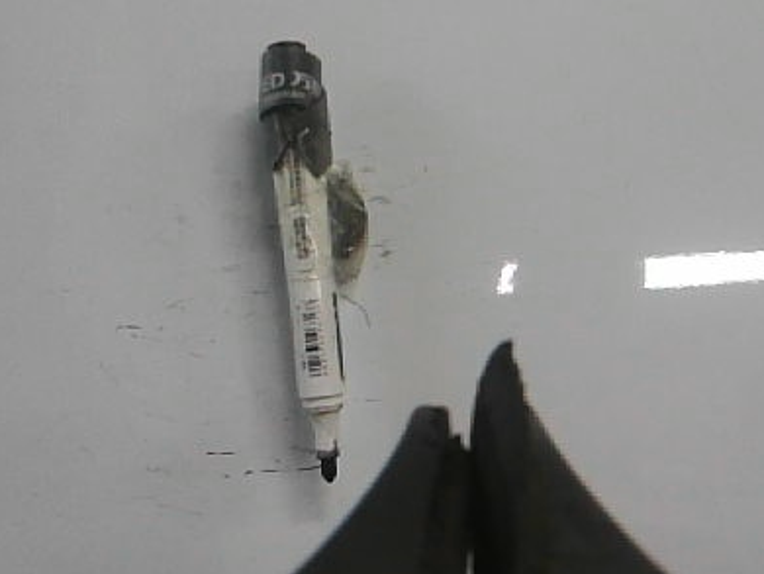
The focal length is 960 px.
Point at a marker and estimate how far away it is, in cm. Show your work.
Location: (304, 269)
Endpoints: (285, 41), (334, 479)
Span in pixels = sqrt((334 - 285)^2 + (479 - 41)^2) = 441 px
Real span ≈ 13.7 cm
Depth = focal length * real span / span in pixels = 960 * 13.7 / 441 = 29.8 cm
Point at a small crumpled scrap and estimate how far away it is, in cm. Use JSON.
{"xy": [349, 230], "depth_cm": 31.2}
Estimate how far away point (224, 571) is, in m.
0.308
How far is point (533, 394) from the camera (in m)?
0.320
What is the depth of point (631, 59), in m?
0.336
